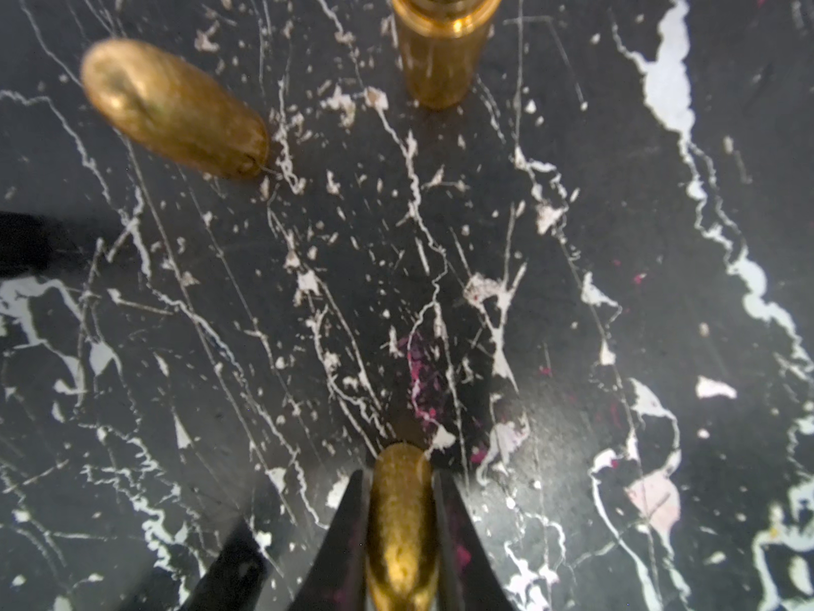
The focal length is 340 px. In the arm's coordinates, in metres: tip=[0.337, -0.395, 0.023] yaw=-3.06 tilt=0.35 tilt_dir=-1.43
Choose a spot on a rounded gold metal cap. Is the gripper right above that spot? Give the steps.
Rounded gold metal cap: at (401, 528)
Going straight down, the gripper lands at: (408, 491)
Gap right in the picture ≈ -0.001 m
Gap up in the picture ≈ 0.006 m, ignoring height (the point only appears below the landing spot because of the viewpoint)
Picture right, in the arm's axes = (cos(yaw), sin(yaw)) = (cos(-3.06), sin(-3.06)) = (-0.997, -0.082)
Picture up, in the arm's axes = (-sin(yaw), cos(yaw)) = (0.082, -0.997)
Move = gap right · picture right + gap up · picture up = -0.001 · (-0.997, -0.082) + 0.006 · (0.082, -0.997) = (0.001, -0.006) m
Target = tip + move = (0.337, -0.395) + (0.001, -0.006) = (0.338, -0.401) m
Distance to move = √(0.001² + (-0.006)²) = 0.006 m
Lined up (within 0.02 m)? 0.006 < 0.02, so yes
